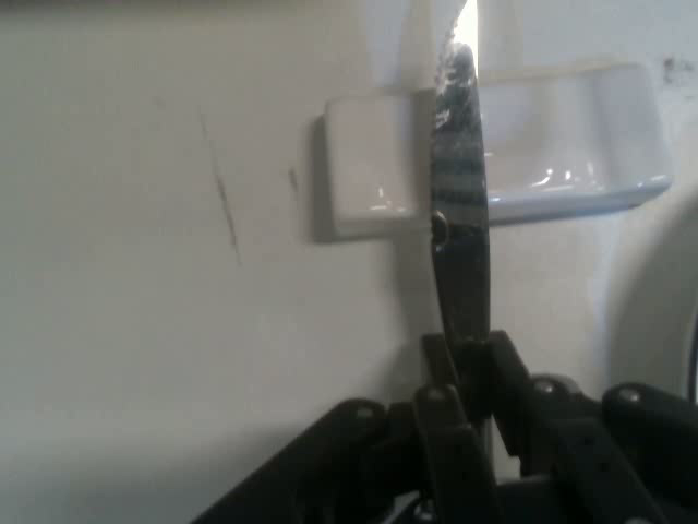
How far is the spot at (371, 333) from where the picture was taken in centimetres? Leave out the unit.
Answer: 21.6
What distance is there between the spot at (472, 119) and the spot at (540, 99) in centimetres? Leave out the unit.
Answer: 3.0
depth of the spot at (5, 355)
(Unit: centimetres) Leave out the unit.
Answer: 21.7
